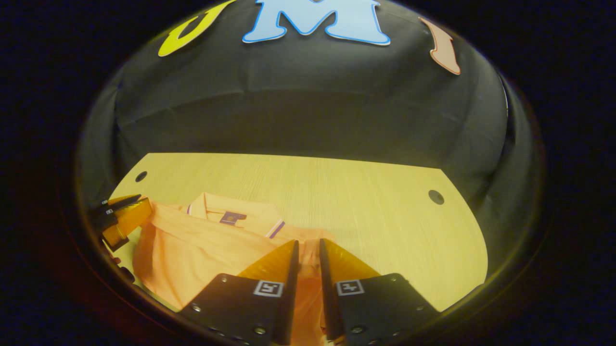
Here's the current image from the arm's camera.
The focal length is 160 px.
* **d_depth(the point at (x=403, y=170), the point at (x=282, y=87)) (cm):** 8.0
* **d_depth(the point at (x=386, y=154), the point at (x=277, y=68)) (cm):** 13.0
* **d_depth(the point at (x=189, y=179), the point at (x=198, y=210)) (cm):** 7.5
